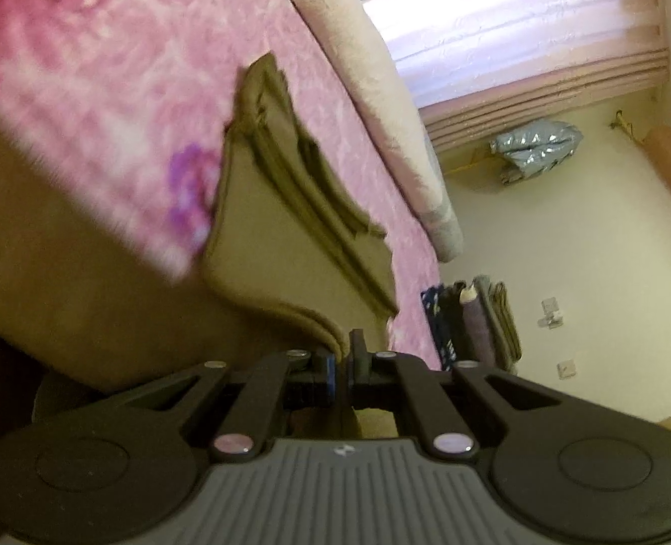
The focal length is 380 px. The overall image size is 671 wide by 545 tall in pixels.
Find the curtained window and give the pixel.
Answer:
(501, 26)

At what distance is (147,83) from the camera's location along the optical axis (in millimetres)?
225

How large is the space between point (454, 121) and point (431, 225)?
43.89 inches

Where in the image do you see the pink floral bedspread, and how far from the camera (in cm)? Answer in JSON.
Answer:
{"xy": [99, 56], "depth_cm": 18.2}

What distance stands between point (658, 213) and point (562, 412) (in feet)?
8.903

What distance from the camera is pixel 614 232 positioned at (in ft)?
6.232

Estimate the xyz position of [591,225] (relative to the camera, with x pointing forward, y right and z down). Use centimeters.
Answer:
(200.3, 164.0, -28.0)

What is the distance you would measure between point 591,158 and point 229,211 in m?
2.818

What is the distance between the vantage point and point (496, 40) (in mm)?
1688

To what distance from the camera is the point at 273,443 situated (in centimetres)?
6.4

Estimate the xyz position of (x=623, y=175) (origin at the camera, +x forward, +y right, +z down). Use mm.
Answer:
(2011, 2016, -646)

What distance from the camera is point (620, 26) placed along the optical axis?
1.478m

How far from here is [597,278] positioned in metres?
1.849

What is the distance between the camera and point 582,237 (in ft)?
6.574

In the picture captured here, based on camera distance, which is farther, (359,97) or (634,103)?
(634,103)

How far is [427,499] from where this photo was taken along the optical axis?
5.0cm

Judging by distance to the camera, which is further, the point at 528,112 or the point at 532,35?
the point at 528,112

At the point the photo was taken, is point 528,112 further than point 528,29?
Yes

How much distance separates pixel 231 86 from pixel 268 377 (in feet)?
1.130
